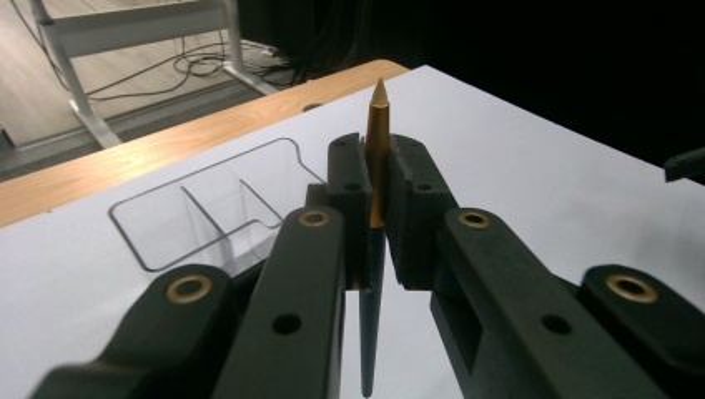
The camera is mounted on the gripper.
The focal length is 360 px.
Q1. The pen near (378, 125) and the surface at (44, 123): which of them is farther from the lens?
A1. surface at (44, 123)

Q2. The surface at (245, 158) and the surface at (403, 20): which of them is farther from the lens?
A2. surface at (403, 20)

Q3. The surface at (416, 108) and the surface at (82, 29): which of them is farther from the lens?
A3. surface at (82, 29)

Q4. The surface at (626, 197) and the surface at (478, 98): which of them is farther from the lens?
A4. surface at (478, 98)

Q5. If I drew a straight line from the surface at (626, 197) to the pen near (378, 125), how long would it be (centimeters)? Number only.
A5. 46.3

